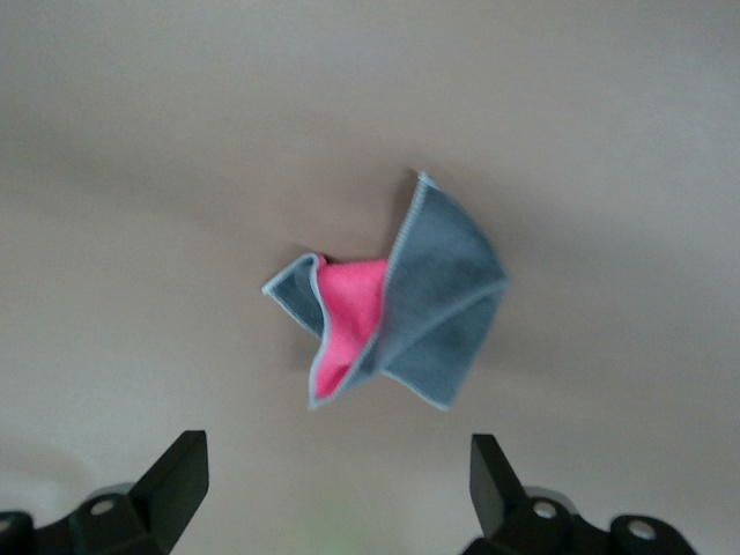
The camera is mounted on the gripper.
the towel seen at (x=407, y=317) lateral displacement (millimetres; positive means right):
42
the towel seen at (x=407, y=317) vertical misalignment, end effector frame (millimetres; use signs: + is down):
-3
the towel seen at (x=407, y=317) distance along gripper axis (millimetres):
212
